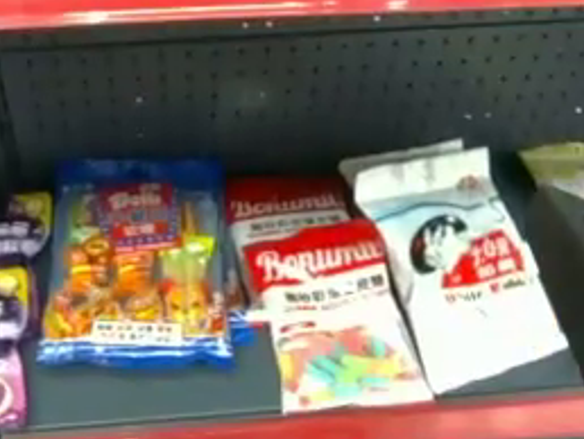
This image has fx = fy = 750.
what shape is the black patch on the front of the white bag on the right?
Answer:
it's a roughly round or oval patch.
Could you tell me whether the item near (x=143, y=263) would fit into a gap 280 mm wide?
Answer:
Yes
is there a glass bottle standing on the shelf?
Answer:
no, there isn't one
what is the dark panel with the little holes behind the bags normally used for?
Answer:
it's normally used as the back of a store shelf, and hooks can be fitted into its holes to hang things.
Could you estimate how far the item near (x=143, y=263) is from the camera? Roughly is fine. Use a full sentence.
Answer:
The camera is separated from the item near (x=143, y=263) by 674 mm.
